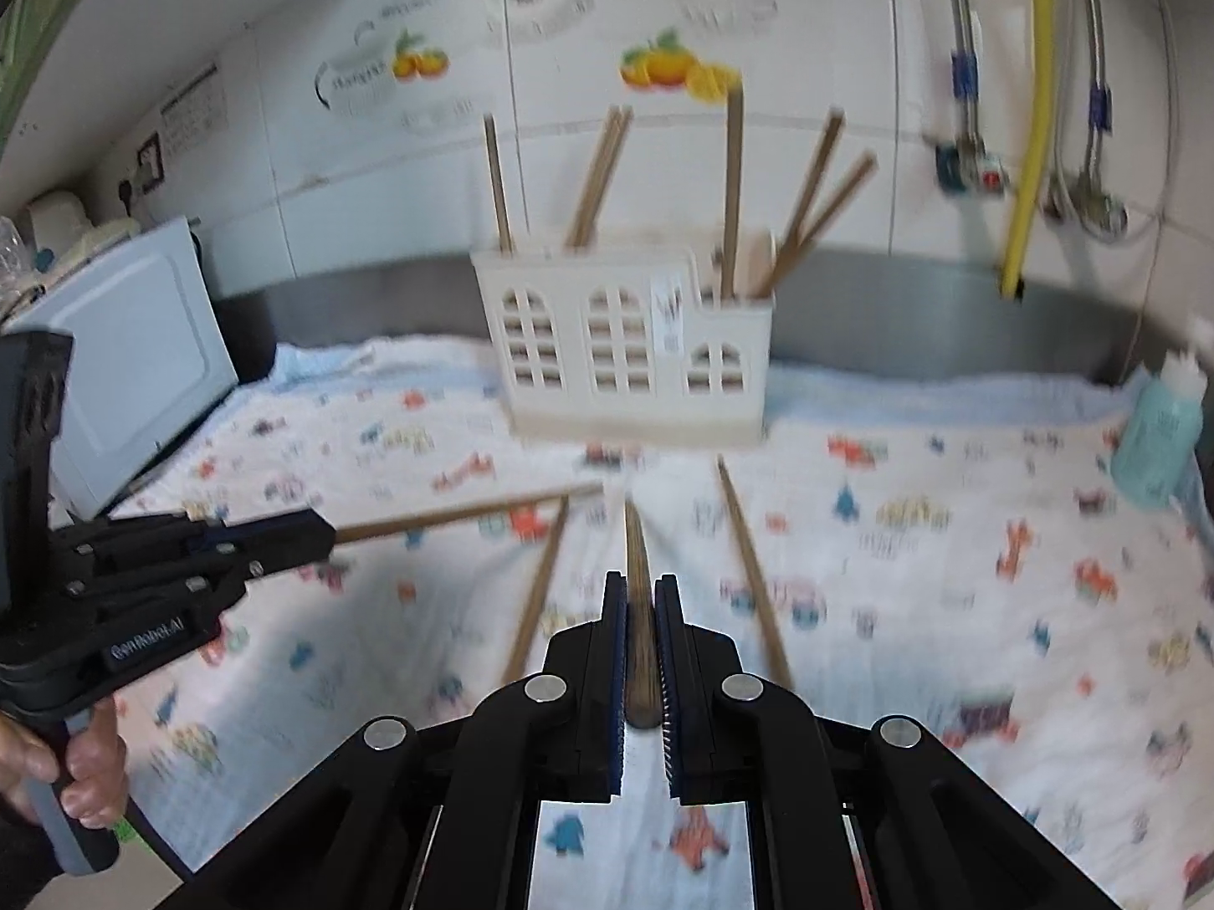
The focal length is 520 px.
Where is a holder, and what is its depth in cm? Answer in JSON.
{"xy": [627, 360], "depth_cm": 32.8}
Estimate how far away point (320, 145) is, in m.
0.41
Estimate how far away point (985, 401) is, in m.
0.39
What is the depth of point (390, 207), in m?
0.45
